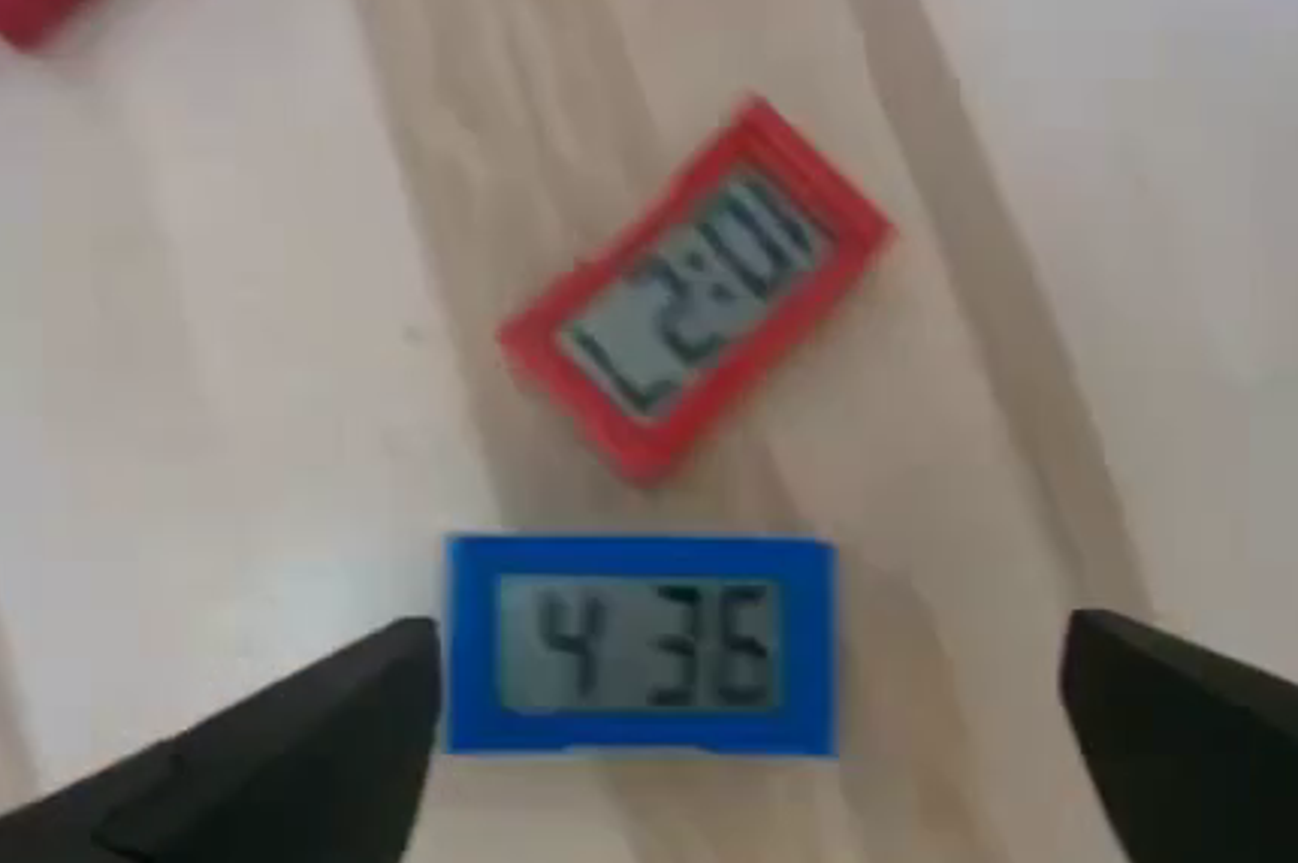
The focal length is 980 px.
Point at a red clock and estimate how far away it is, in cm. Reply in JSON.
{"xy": [653, 336], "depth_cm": 16.7}
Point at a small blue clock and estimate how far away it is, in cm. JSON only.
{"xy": [632, 641], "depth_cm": 16.0}
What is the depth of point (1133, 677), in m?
0.093
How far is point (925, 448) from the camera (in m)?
0.181
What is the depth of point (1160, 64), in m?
0.192
